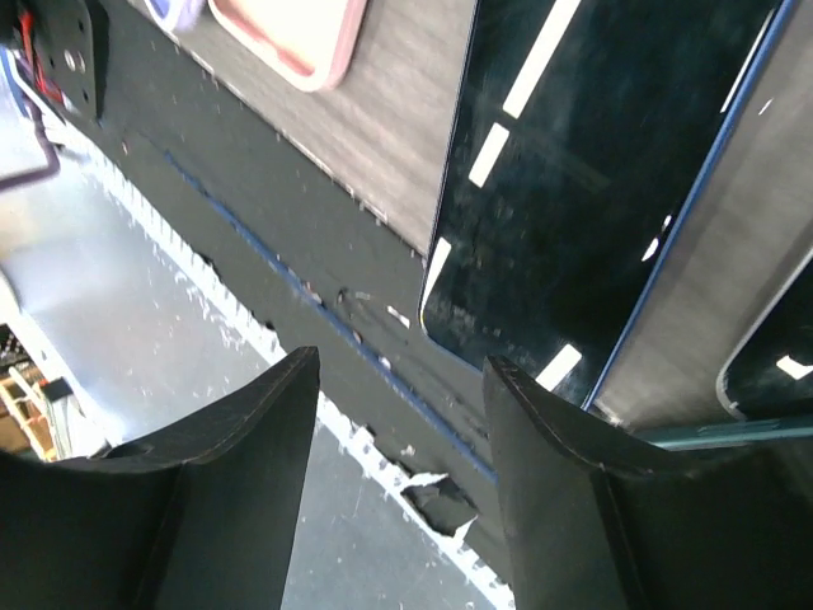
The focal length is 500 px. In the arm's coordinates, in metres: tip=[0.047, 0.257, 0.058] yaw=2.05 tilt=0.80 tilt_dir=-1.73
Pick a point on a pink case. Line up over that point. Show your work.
Pink case: at (302, 38)
Spot straight below the gripper: (471, 319)
Offset right in the picture ≈ -0.079 m
Offset up in the picture ≈ 0.091 m
Picture right, in the arm's axes = (cos(yaw), sin(yaw)) = (cos(2.05), sin(2.05)) = (-0.461, 0.887)
Picture up, in the arm's axes = (-sin(yaw), cos(yaw)) = (-0.887, -0.461)
Move = offset right × picture right + offset up × picture up = -0.079 × (-0.461, 0.887) + 0.091 × (-0.887, -0.461) = (-0.044, -0.112) m
Goal = tip + move = (0.047, 0.257) + (-0.044, -0.112) = (0.003, 0.145) m
Distance to move = √((-0.044)² + (-0.112)²) = 0.120 m
Already lined up (within 0.02 m)? 0.120 ≥ 0.02, so no
